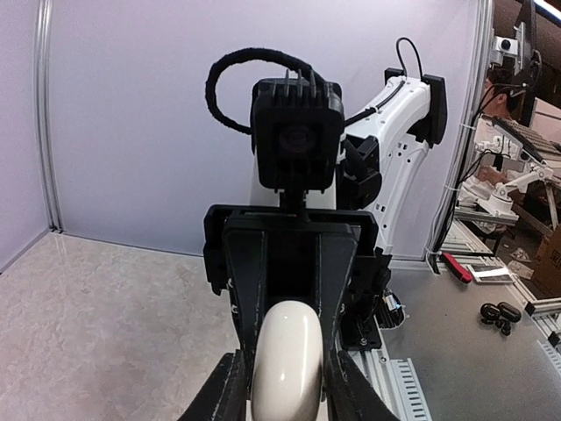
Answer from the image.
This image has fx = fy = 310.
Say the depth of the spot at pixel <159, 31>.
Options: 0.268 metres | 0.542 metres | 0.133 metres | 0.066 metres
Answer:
0.542 metres
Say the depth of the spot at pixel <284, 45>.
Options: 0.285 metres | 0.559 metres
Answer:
0.559 metres
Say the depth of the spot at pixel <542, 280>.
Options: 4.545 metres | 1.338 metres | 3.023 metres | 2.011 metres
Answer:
2.011 metres
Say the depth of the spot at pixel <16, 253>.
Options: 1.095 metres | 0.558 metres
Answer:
0.558 metres
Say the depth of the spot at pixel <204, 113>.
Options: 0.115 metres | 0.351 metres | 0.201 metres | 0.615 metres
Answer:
0.615 metres
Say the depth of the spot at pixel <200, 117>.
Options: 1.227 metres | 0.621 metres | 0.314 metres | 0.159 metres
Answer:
0.621 metres
